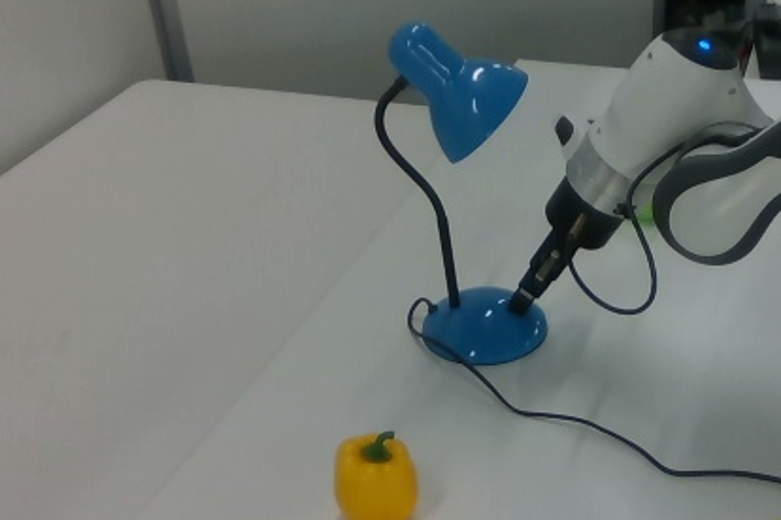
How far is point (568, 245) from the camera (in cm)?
115.3
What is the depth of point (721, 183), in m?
0.969
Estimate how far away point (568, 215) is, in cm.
113.5
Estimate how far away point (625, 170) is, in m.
1.078
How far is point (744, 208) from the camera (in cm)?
97.1
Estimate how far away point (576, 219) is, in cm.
113.3
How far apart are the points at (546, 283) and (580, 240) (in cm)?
5.5
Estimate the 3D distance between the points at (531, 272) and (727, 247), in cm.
23.4
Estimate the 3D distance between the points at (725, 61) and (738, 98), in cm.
3.6
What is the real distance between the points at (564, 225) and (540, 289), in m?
0.073
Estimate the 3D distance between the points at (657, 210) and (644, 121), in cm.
8.7
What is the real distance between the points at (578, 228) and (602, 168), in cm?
7.6
